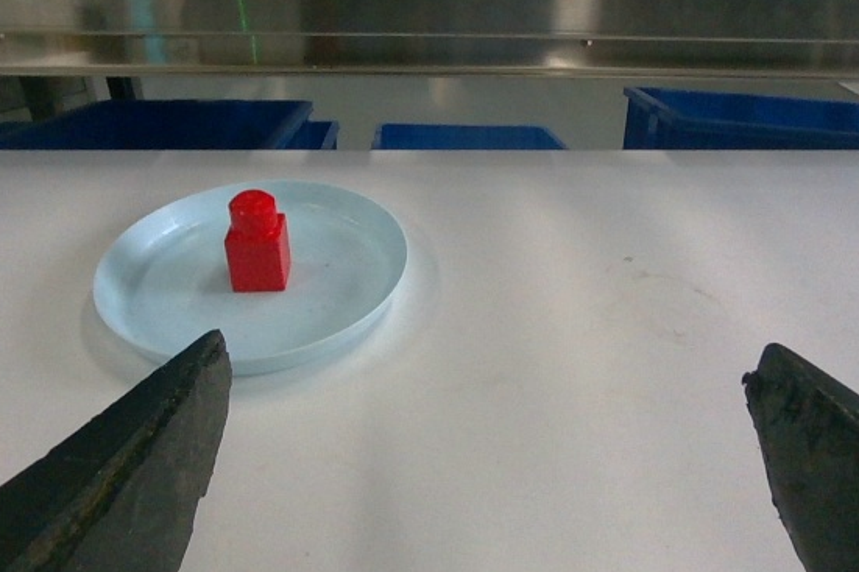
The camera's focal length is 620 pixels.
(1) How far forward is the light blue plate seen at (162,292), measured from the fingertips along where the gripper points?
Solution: Around 21.8 cm.
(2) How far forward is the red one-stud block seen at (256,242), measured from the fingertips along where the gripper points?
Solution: Around 22.1 cm.
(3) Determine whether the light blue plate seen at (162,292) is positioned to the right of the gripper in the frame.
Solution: No.
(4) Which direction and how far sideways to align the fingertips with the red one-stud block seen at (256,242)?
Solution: Left: 11.5 cm.
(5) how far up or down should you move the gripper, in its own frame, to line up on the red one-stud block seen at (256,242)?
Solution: Down: 12.2 cm.
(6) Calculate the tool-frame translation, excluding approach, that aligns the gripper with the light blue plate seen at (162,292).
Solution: Left: 17.6 cm; down: 15.6 cm.
